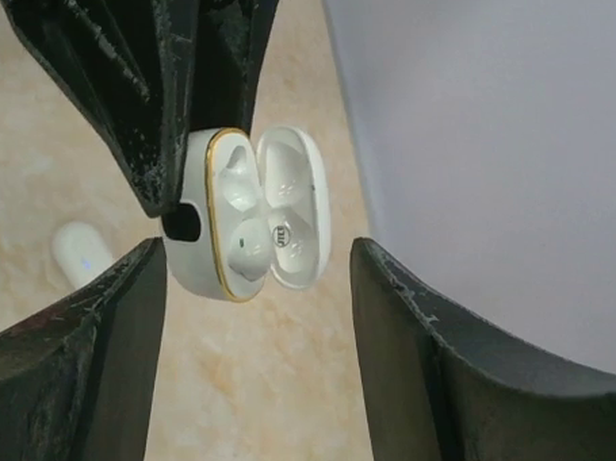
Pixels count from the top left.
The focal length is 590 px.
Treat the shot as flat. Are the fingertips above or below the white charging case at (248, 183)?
The fingertips appear below the white charging case at (248, 183) in the shot.

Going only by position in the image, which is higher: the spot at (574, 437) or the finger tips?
In the image, the finger tips appear higher than the spot at (574, 437).

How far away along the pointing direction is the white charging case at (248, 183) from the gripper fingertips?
The white charging case at (248, 183): 2.8 centimeters.

